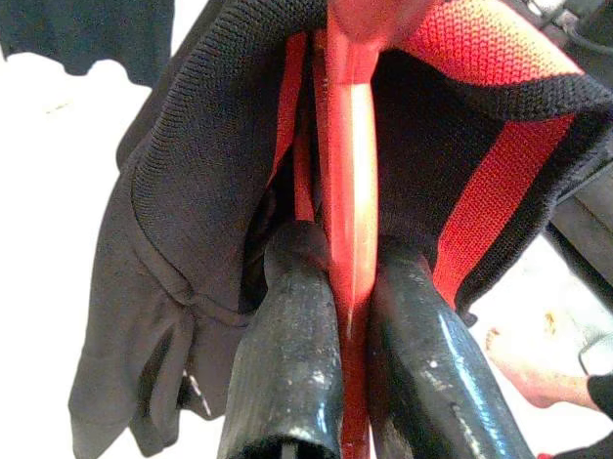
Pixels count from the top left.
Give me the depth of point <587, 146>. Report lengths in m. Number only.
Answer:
0.072
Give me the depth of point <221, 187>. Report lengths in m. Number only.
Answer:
0.120
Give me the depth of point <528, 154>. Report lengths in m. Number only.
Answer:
0.080
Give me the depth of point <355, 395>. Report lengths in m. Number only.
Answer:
0.075
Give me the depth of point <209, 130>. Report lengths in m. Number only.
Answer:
0.101
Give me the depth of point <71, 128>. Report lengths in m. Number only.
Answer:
0.939
